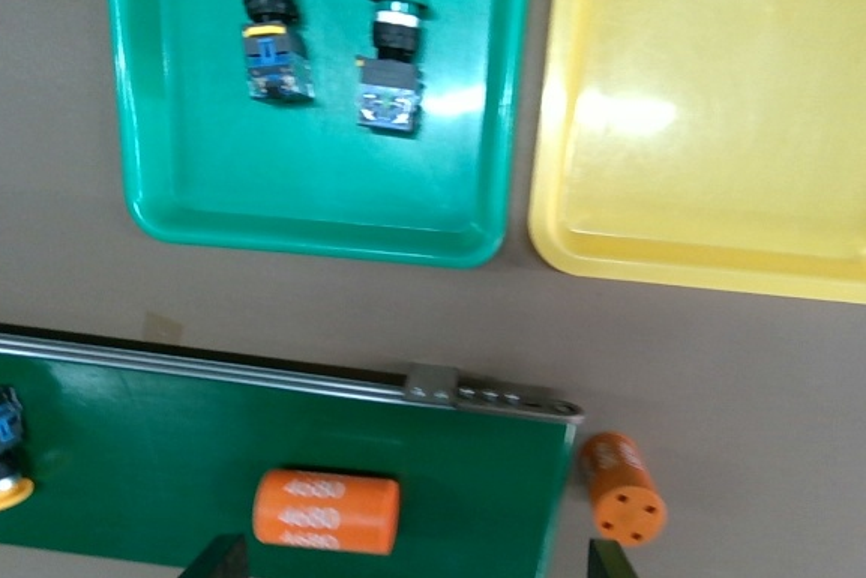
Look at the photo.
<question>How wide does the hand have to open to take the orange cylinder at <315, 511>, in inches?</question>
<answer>1.8 inches or so.</answer>
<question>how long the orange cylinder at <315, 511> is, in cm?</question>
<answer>Around 8.9 centimetres long.</answer>
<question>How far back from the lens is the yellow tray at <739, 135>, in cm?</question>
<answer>The yellow tray at <739, 135> sits about 37.2 centimetres away.</answer>
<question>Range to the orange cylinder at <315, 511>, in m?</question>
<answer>Somewhere near 0.361 metres.</answer>
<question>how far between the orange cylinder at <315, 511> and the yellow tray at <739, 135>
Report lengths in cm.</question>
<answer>I'd say 36.0 centimetres.</answer>
